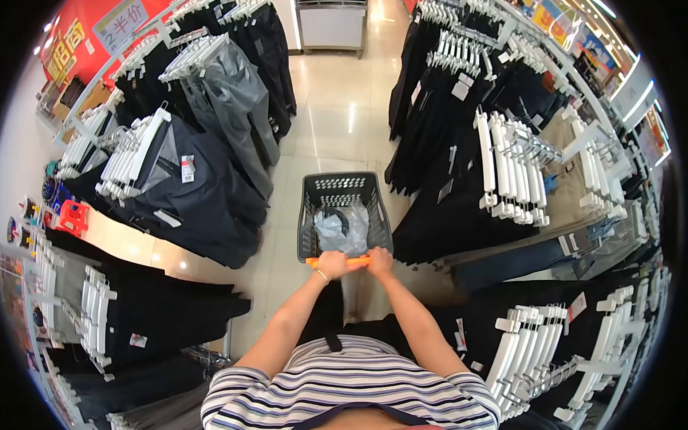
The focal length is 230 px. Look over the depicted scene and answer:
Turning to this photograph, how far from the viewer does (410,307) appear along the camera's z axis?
0.460 meters

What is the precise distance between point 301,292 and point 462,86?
851mm

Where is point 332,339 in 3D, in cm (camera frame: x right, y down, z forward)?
(-2.8, 31.3, 50.2)

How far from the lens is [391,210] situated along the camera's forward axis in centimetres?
160.7

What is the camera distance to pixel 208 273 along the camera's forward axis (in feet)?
4.741

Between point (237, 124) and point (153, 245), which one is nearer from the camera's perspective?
point (237, 124)

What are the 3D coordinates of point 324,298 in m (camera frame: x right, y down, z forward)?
(-0.086, 0.372, 0.952)

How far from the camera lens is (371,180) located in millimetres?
1160

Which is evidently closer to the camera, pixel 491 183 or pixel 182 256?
pixel 491 183

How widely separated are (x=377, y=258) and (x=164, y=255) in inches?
75.36

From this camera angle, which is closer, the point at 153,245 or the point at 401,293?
the point at 401,293

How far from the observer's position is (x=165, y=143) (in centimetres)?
50.2

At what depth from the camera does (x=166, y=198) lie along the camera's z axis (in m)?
0.534

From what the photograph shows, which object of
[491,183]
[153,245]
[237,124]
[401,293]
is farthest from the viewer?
[153,245]

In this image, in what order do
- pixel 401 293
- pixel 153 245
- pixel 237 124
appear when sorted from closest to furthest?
pixel 401 293
pixel 237 124
pixel 153 245

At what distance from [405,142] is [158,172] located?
1181mm

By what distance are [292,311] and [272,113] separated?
5.293 ft

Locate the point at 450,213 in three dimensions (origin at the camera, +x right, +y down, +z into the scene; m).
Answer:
(0.468, -0.008, 0.905)

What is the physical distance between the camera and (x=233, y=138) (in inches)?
40.23

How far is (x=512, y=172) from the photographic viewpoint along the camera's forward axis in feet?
1.395

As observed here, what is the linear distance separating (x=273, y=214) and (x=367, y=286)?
2.808 ft

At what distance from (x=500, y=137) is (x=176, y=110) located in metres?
1.201

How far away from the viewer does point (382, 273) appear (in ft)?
1.913
